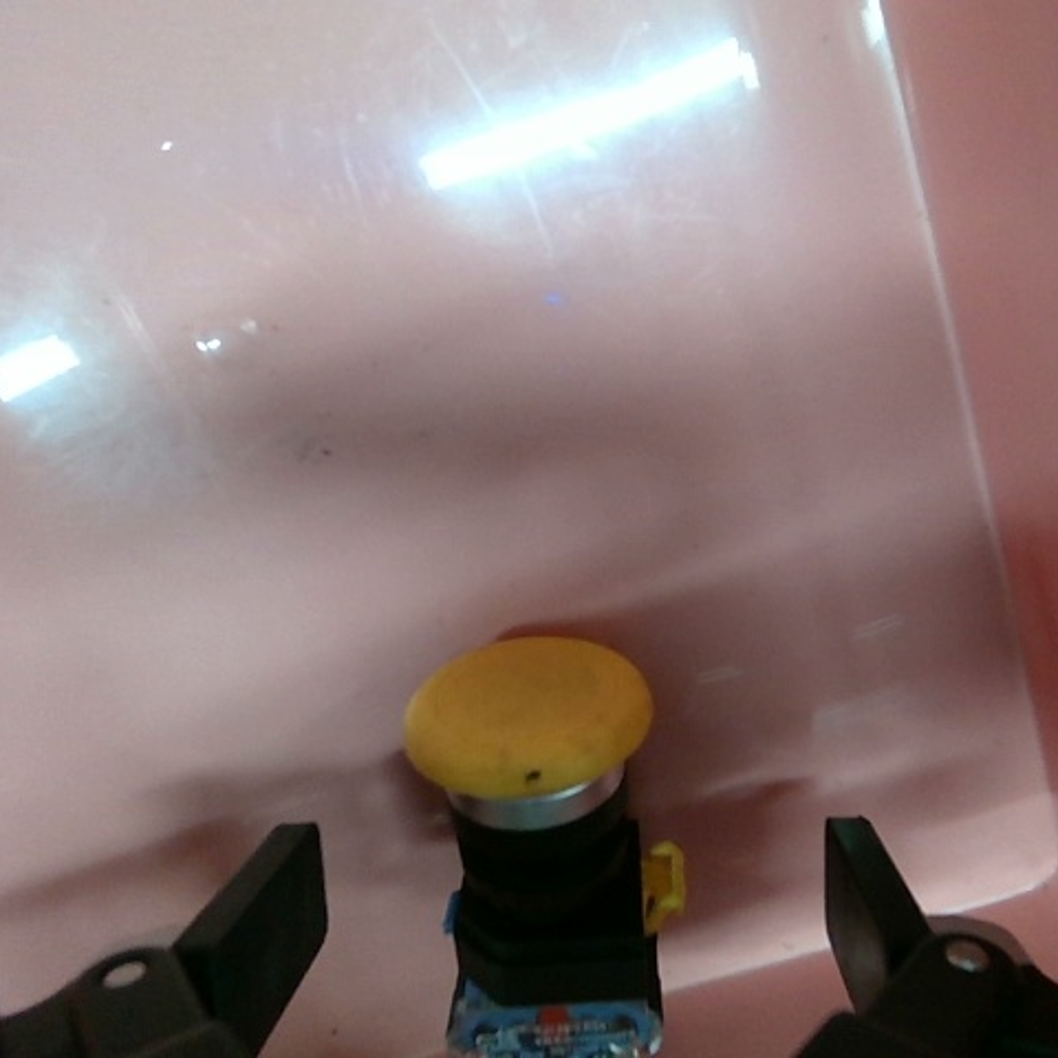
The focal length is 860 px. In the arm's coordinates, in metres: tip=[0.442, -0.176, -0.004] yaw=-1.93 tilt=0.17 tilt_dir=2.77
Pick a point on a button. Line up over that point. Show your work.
Button: pixel (534, 827)
Going straight down, the gripper lands at: (577, 842)
Error right in the image ≈ -0.006 m
Error up in the image ≈ 0.020 m
Image right, in the arm's axes = (cos(yaw), sin(yaw)) = (cos(-1.93), sin(-1.93)) = (-0.352, -0.936)
Image up, in the arm's axes = (-sin(yaw), cos(yaw)) = (0.936, -0.352)
Move = error right × image right + error up × image up = -0.006 × (-0.352, -0.936) + 0.020 × (0.936, -0.352) = (0.021, -0.001) m
Goal = tip + move = (0.442, -0.176) + (0.021, -0.001) = (0.463, -0.177) m
Length of the move = √(0.021² + (-0.001)²) = 0.021 m
Already lined up (within 0.02 m)? 0.021 ≥ 0.02, so no
